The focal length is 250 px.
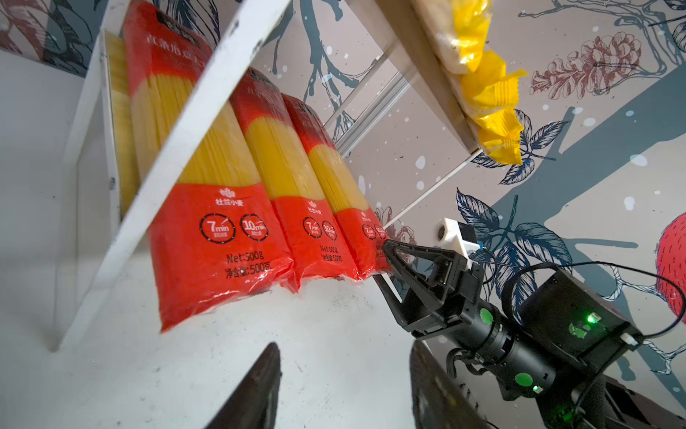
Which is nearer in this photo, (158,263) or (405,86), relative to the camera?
(158,263)

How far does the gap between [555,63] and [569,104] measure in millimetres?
93

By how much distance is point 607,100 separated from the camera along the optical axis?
1.586 ft

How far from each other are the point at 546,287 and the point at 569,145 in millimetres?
437

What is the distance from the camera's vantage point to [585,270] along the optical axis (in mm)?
501

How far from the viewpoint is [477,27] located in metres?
0.105

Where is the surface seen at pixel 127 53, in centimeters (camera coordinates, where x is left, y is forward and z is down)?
(17.6, 19.9, -12.3)

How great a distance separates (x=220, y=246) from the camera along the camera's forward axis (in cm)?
14.9

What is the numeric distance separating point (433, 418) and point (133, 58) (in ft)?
0.932

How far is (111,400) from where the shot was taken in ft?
0.685

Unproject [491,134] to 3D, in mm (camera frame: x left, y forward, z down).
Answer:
(-118, 194, -59)

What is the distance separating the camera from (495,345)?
24.7 cm

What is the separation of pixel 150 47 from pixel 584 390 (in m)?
0.465

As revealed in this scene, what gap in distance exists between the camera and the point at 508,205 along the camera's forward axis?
1.899 feet

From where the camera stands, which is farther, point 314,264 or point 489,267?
point 489,267

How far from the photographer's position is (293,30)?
50.5 cm

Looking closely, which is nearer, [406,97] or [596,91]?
[596,91]

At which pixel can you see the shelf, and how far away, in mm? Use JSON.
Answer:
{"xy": [194, 121], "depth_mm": 102}
